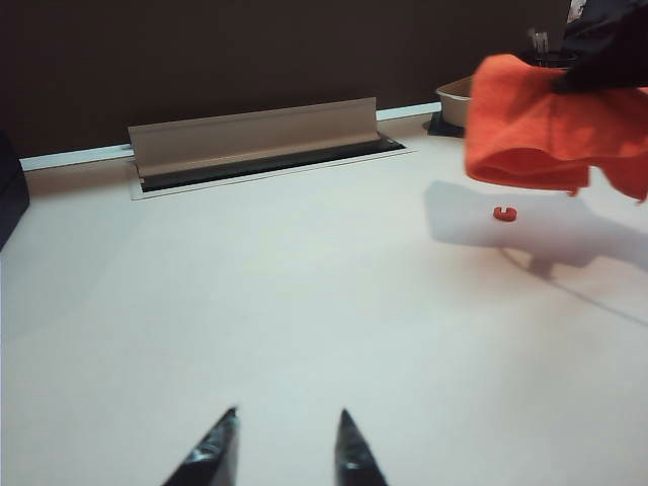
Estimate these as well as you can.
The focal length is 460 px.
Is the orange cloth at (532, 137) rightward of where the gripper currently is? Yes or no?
Yes.
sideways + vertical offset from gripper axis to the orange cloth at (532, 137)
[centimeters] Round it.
17 centimeters to the right / 3 centimeters down.
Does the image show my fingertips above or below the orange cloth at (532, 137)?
Below.
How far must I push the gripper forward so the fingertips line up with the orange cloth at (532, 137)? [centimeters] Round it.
32 centimeters.
